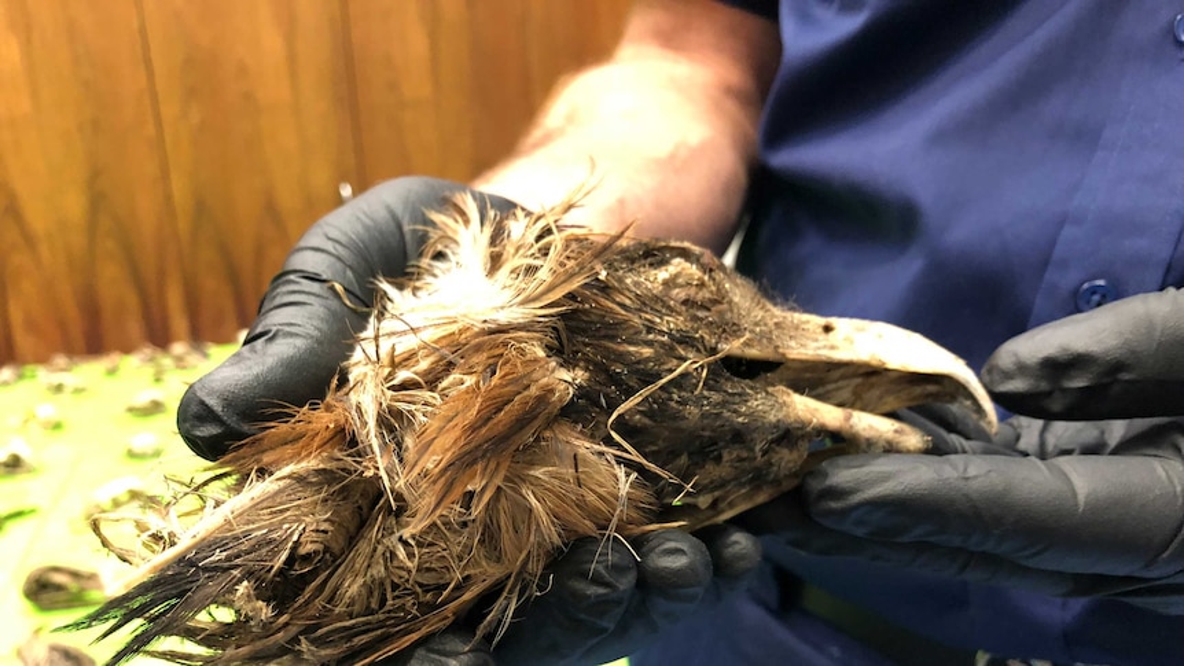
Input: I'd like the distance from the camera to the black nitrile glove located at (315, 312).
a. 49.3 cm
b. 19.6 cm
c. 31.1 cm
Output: c. 31.1 cm
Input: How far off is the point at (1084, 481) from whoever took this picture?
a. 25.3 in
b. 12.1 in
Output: b. 12.1 in
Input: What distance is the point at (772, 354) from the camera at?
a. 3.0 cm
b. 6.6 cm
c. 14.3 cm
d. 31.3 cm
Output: d. 31.3 cm
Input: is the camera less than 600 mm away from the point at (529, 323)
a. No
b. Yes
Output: b. Yes
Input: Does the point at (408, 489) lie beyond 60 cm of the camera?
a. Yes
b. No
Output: b. No
